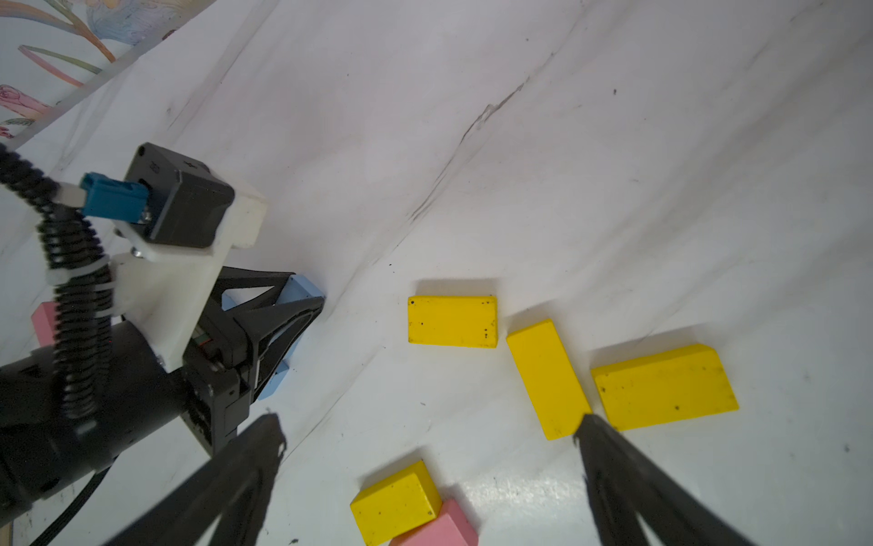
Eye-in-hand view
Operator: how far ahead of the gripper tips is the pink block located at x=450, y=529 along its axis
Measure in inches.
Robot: Ignoring sideways offset, the pink block located at x=450, y=529 is ahead of the fingertips along the approach axis by 1.7 inches.
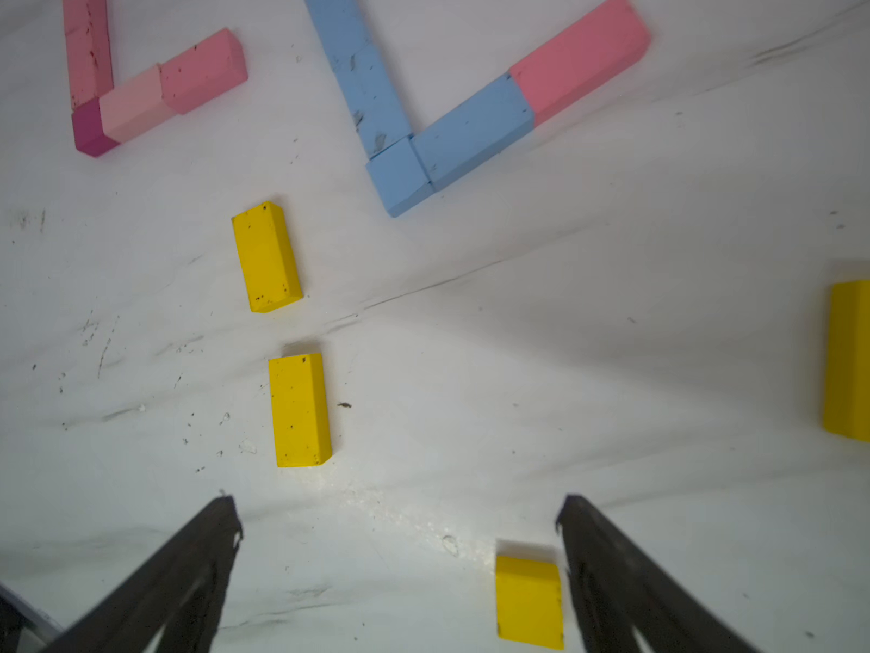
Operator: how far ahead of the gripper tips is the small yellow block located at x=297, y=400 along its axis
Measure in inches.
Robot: Ignoring sideways offset, the small yellow block located at x=297, y=400 is ahead of the fingertips along the approach axis by 4.3 inches.
